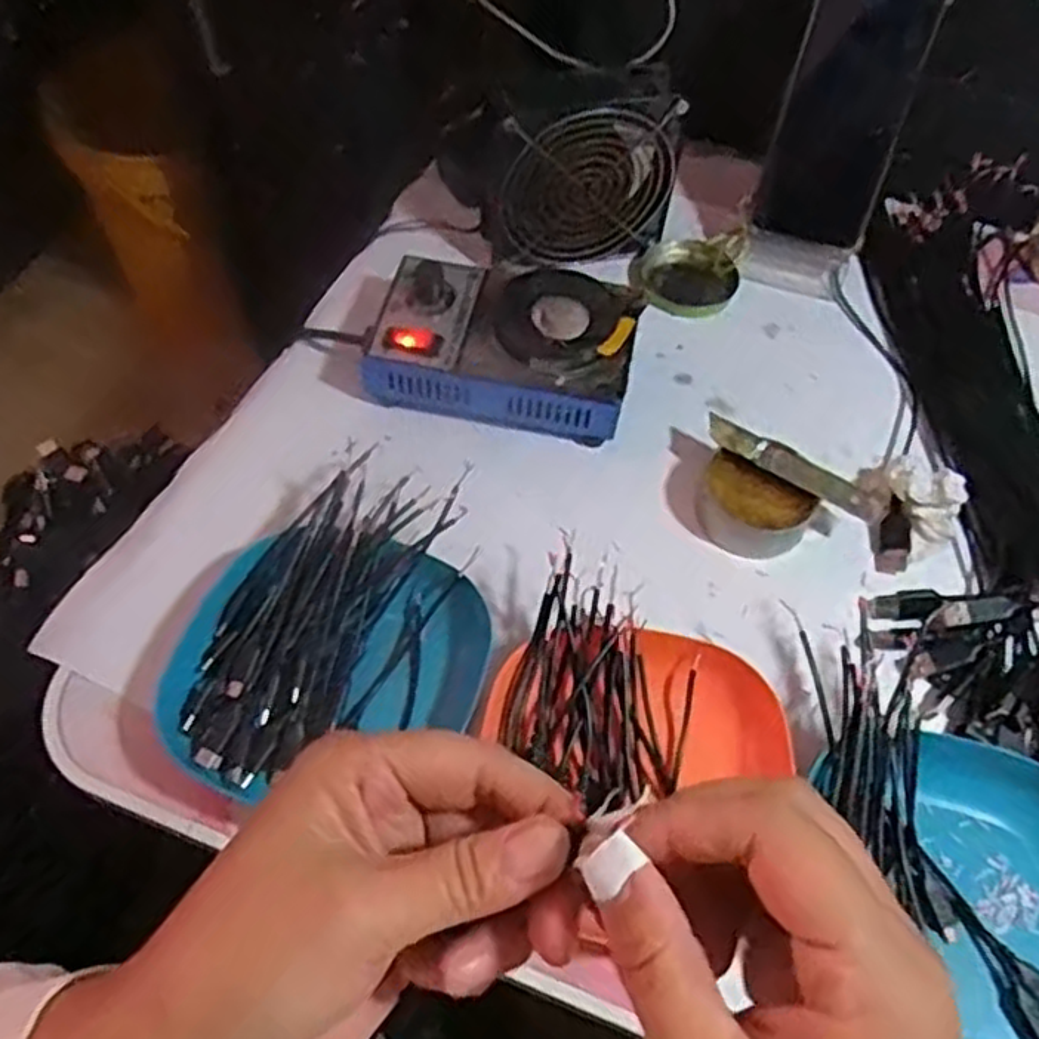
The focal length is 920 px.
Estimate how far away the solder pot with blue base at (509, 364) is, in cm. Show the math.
Opposite edges: (374, 322), (629, 373)
True span ≈ 15.4 cm
Apparent span = √((629 - 374)² + (373 - 322)²) = 260 px
Distance from the camera = focal length × true span / apparent span = 920 × 15.4 / 260 = 54.5 cm
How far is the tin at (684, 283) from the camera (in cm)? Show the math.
Opposite edges: (628, 277), (740, 277)
True span ≈ 7.5 cm
Apparent span = 740 - 628 = 112 px
Distance from the camera = focal length × true span / apparent span = 920 × 7.5 / 112 = 61.6 cm
